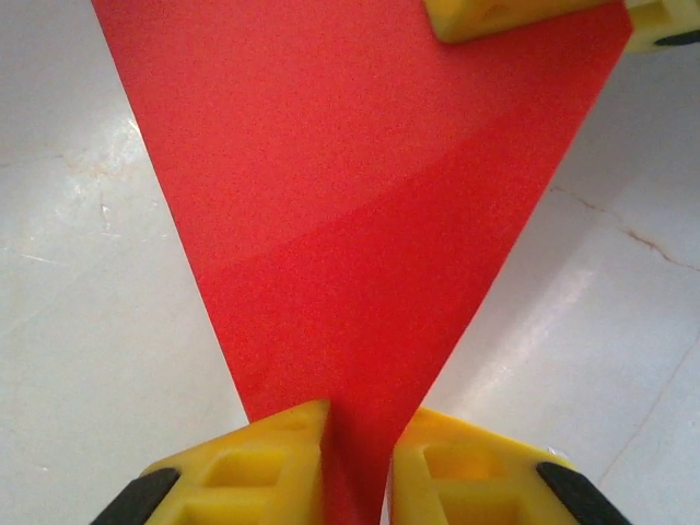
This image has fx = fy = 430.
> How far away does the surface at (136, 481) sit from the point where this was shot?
6.2 cm
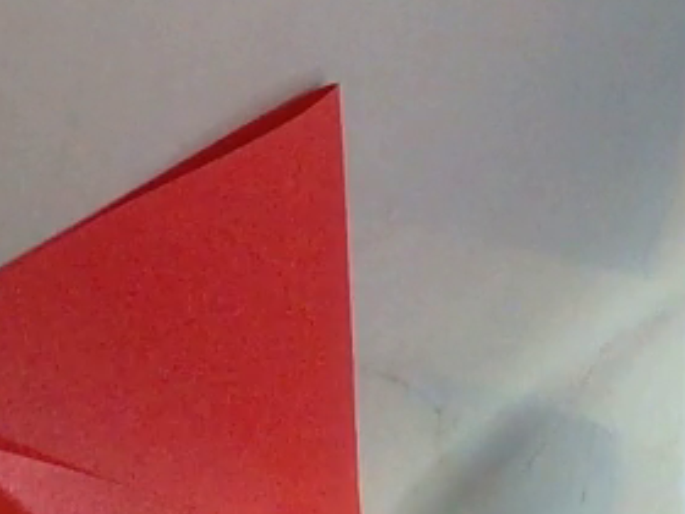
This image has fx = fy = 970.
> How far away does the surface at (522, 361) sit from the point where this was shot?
15.6 cm
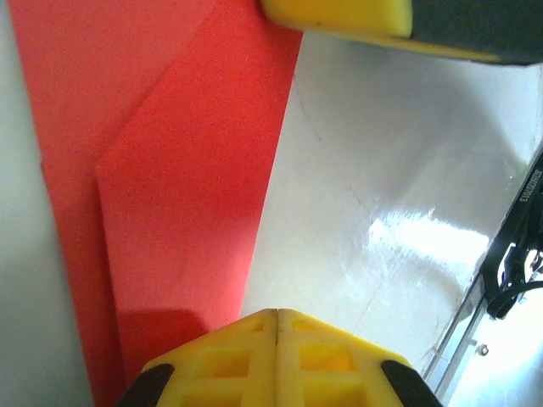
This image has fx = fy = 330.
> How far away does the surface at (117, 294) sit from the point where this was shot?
7.6 cm
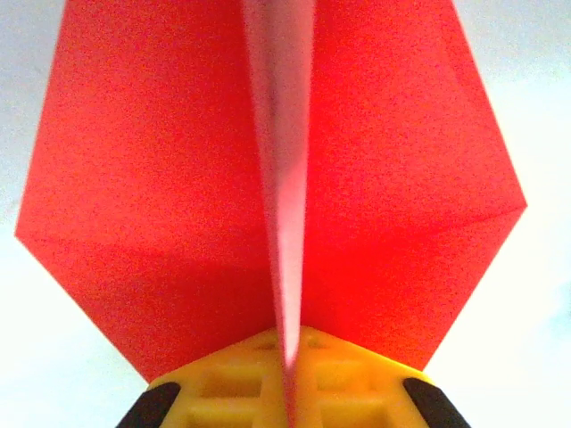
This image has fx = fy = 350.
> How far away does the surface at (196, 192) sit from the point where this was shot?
8.8 cm
